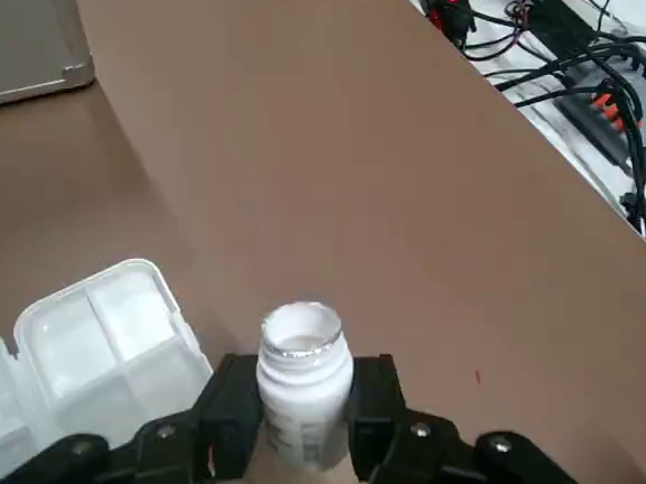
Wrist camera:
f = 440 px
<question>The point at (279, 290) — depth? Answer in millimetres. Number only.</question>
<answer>279</answer>
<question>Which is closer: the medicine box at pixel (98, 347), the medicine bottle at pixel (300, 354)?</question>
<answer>medicine bottle</answer>
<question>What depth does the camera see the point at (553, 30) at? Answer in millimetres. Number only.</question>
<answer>499</answer>
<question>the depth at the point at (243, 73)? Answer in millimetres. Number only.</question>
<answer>365</answer>
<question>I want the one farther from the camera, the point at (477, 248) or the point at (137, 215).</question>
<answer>point at (477, 248)</answer>
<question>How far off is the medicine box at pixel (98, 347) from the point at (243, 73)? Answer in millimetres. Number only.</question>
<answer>245</answer>
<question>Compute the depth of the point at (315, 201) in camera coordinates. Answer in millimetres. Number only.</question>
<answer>319</answer>
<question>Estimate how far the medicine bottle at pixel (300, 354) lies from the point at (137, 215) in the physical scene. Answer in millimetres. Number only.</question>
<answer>207</answer>
